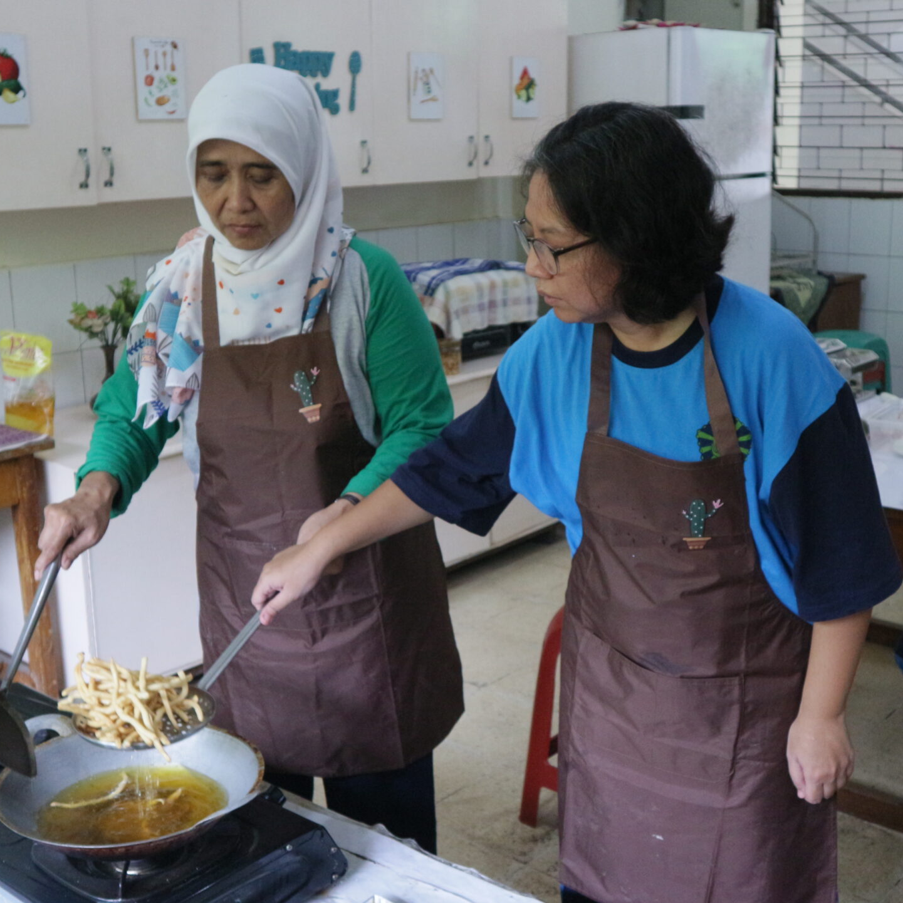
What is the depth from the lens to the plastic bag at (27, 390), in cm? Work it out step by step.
Opposite edges: (24, 332), (29, 430)
Real size parallel to the image plane ≈ 25.0 cm
Size in the image = √((29 - 24)² + (430 - 332)²) = 98 px
Focal length ≈ 1240 px
Depth = focal length × real size / size in the image = 1240 × 25.0 / 98 = 316.3 cm
